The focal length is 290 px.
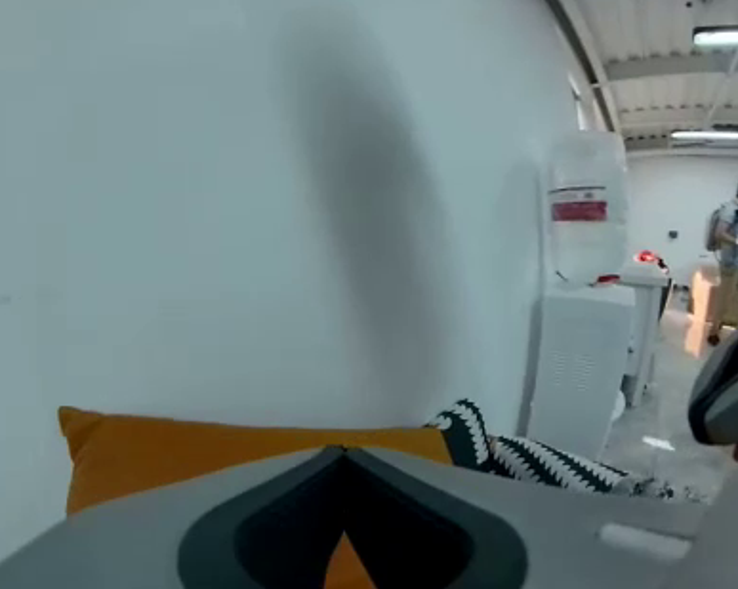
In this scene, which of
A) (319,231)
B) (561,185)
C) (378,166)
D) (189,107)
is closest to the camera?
(189,107)

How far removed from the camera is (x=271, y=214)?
31.9 centimetres

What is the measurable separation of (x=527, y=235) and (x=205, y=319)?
0.88 m

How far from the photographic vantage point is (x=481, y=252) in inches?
25.04

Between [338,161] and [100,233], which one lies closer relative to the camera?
[100,233]

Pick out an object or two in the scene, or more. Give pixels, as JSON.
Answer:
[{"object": "large orange cushion", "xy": [245, 450]}]

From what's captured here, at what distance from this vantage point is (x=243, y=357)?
1.008ft

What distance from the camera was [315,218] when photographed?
358 millimetres

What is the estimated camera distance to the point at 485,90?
0.64 metres

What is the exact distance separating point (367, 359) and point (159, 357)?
284 mm

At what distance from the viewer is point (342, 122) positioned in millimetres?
372

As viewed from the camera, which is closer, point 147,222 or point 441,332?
point 147,222

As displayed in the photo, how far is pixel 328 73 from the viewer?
0.35 meters

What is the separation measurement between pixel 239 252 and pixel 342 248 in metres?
0.14

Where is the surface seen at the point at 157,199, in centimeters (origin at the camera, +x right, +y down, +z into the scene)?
(-20.8, -9.8, 23.7)

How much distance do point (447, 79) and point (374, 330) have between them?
547mm

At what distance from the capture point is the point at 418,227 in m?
0.49

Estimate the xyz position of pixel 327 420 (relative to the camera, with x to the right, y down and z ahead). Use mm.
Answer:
(-59, 183, 391)
